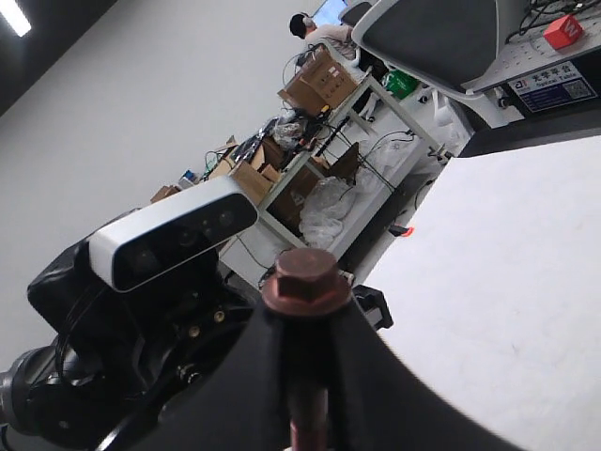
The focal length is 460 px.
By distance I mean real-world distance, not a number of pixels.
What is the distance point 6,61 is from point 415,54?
10.696ft

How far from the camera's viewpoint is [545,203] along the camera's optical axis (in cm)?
55.5

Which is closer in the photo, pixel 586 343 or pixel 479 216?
pixel 586 343

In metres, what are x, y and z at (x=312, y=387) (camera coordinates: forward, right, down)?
(0.099, 0.002, 0.039)

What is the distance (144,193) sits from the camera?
3.49 meters

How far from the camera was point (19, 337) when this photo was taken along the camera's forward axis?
3354 mm

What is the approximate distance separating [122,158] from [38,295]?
3.50m

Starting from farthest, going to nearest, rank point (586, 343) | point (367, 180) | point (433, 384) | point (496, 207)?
point (367, 180) > point (496, 207) > point (433, 384) > point (586, 343)

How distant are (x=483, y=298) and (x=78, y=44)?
3.68 m

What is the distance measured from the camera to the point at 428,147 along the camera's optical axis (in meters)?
2.78

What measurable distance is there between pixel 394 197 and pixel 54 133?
2.50m

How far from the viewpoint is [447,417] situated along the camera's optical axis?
66 mm

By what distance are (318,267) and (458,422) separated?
0.04m

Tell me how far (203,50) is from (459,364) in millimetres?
3504

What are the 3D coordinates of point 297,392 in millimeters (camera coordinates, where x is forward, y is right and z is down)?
(99, -1, 40)

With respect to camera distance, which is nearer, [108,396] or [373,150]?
[108,396]

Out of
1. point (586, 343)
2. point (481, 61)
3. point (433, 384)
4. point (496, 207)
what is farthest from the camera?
point (481, 61)

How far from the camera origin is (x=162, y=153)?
3514mm

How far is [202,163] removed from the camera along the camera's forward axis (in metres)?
3.56

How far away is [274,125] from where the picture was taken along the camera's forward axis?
9.753 ft

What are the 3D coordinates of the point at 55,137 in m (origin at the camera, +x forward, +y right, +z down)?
(3.420, -1.814, -0.501)

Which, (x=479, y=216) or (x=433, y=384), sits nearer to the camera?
(x=433, y=384)

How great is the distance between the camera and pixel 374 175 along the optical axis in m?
3.00
